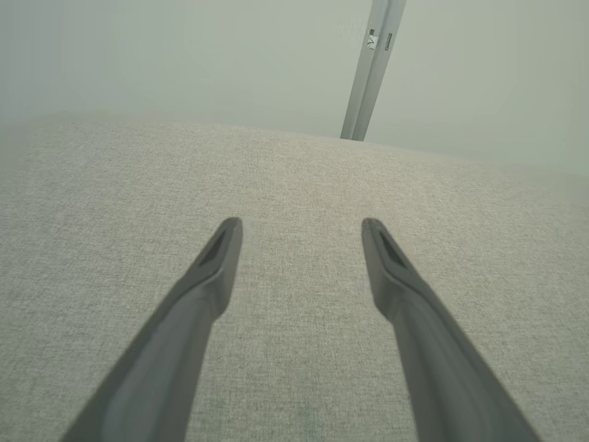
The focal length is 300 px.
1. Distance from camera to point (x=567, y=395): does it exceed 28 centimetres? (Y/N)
N
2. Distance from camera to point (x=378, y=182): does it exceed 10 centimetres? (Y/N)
Y
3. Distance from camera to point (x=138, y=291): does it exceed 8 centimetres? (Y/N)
Y
